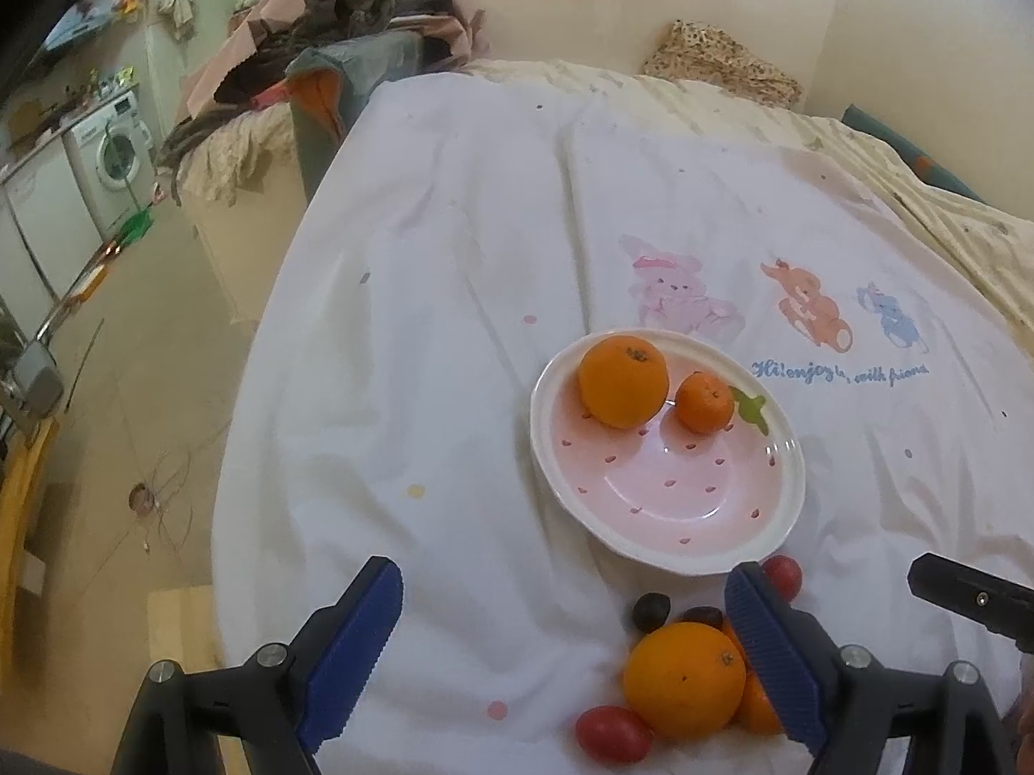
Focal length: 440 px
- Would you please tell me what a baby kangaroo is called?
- A joey
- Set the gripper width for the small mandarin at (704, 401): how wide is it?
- 4.4 centimeters
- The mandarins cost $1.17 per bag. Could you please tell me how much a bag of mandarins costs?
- $1.17 per bag
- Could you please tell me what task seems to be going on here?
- Fruit seems to be being sorted or moved onto a plate.
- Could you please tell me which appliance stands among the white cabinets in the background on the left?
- A washing machine
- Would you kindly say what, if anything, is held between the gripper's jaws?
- Nothing, the jaws are open
